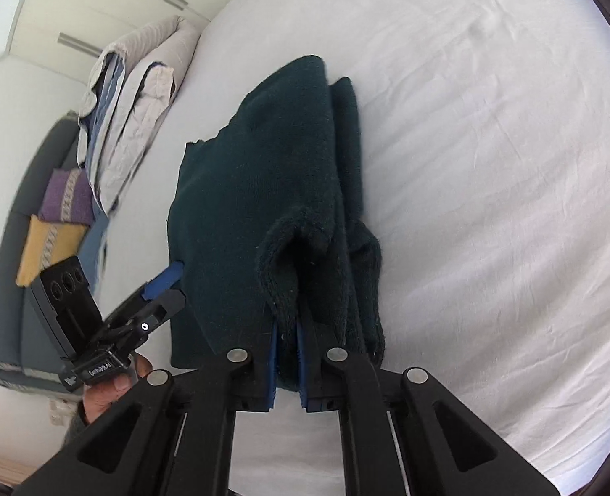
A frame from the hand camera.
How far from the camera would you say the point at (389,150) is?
0.190 metres.
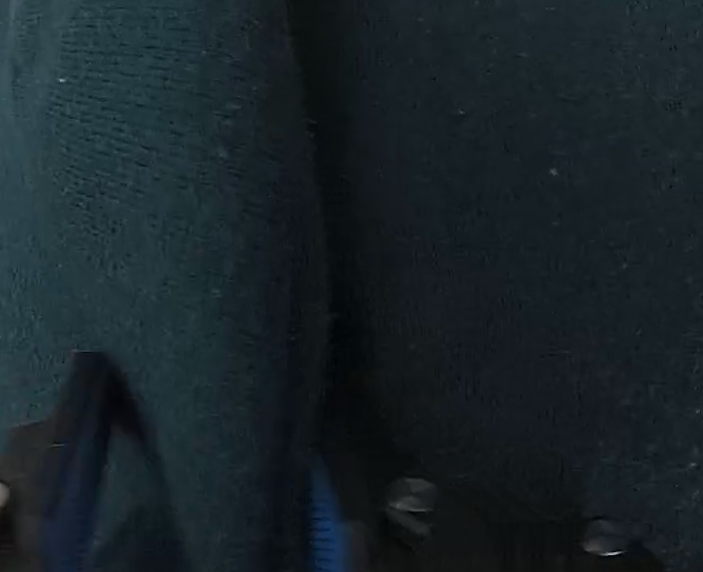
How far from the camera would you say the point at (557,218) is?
0.104 metres.
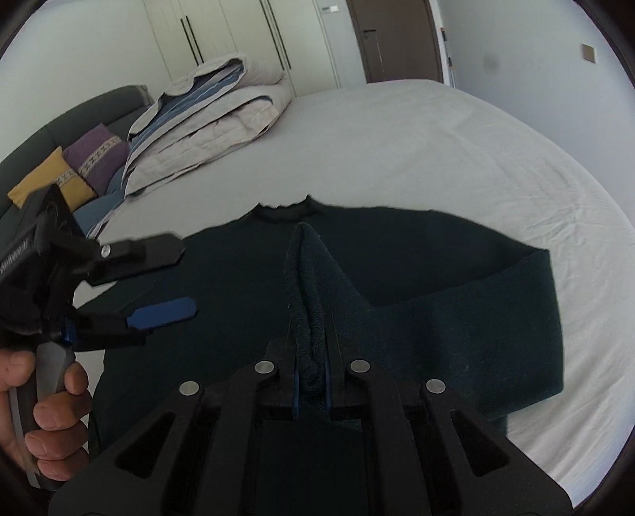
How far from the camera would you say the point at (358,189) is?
0.327 metres.
